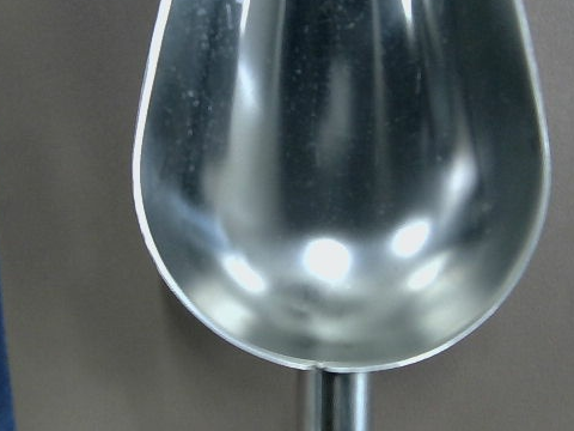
### 0.3 metres — is the point at column 404, row 187 closer than that to the camera?
yes

### Can you tell if the point at column 301, row 414 is more than 0.23 metres away from the camera?
no

### What's the z-distance of the point at column 0, row 55 from the camera? Use a full sentence.
In this image, the depth of the point at column 0, row 55 is roughly 0.170 metres.

### How distant is the point at column 317, row 208 from the point at column 404, row 187? Use a full sentence.
The Euclidean distance from the point at column 404, row 187 to the point at column 317, row 208 measures 0.027 metres.

### Based on this photo, what's the distance between the point at column 80, row 101 and the point at column 291, row 138? Use a full sentence.
The straight-line distance between the point at column 80, row 101 and the point at column 291, row 138 is 0.067 metres.

